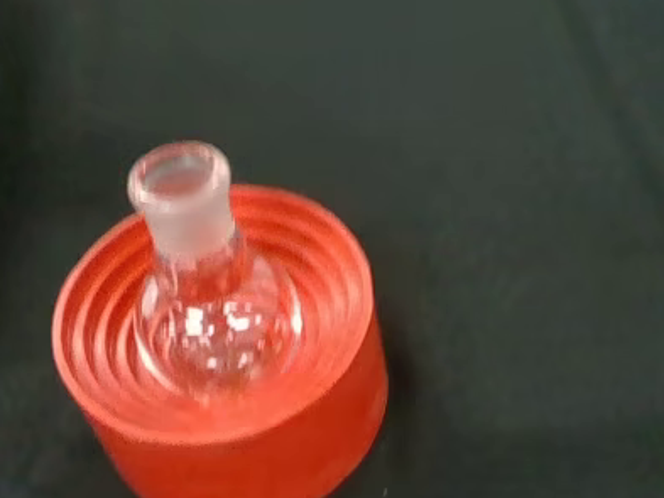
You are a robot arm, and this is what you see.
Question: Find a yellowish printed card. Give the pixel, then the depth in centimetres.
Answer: I don't see the yellowish printed card anywhere in the frame.

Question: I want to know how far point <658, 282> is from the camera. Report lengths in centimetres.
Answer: 34.0 centimeters

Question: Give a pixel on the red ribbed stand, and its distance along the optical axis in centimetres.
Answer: <228, 426>, 27.3 centimeters

